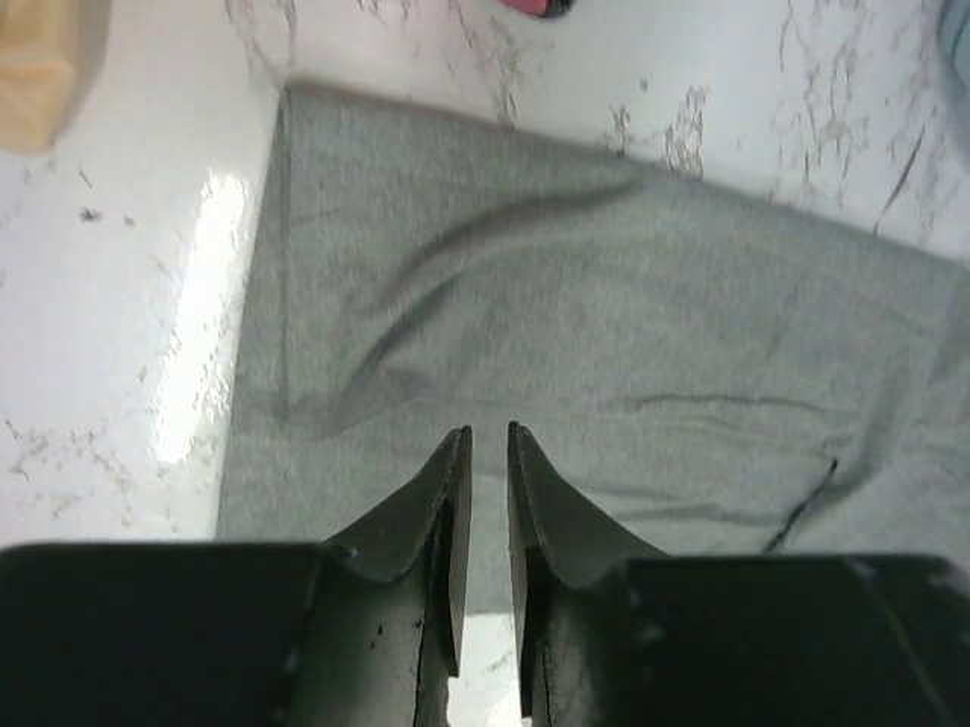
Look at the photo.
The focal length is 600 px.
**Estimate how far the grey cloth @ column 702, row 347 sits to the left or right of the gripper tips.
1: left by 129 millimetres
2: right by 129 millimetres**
2

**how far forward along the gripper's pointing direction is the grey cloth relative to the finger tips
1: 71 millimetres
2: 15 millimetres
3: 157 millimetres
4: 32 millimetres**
3

